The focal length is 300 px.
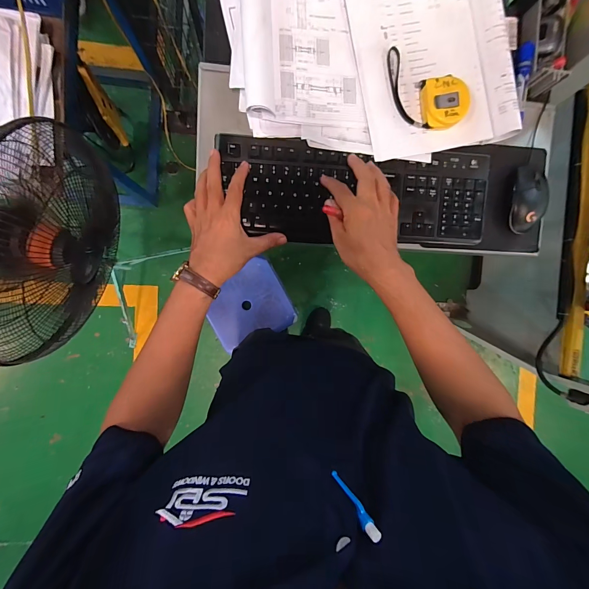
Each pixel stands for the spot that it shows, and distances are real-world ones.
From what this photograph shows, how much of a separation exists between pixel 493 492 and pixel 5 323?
660mm

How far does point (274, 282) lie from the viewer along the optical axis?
39.92 inches

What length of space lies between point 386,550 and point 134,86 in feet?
6.53

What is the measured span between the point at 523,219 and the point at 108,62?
6.128ft

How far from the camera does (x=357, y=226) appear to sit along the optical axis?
0.40m

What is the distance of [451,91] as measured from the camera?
1.488ft

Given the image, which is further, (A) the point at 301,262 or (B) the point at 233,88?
(A) the point at 301,262

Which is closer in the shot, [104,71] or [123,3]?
[123,3]

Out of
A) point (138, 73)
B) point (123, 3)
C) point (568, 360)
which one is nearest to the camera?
point (123, 3)

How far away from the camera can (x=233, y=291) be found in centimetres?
100.2

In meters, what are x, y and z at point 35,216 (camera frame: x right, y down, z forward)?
(-0.505, -0.151, 0.590)

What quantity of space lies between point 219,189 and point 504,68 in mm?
485

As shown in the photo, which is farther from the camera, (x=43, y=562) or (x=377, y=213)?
(x=377, y=213)

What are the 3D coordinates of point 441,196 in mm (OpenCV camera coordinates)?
(244, -163, 501)

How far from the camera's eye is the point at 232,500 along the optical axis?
0.23 m

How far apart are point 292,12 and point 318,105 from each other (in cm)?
14.3

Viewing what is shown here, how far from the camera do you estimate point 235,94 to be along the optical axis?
474mm

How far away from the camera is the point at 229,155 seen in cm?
45.9

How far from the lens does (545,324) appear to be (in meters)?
1.21

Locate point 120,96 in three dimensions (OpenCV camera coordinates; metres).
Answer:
(-0.883, -1.000, 1.531)

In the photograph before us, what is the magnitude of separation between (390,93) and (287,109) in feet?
0.55

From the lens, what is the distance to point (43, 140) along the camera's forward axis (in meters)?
0.68

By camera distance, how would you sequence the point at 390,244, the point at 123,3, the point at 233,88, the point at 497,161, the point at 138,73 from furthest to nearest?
1. the point at 138,73
2. the point at 123,3
3. the point at 497,161
4. the point at 233,88
5. the point at 390,244
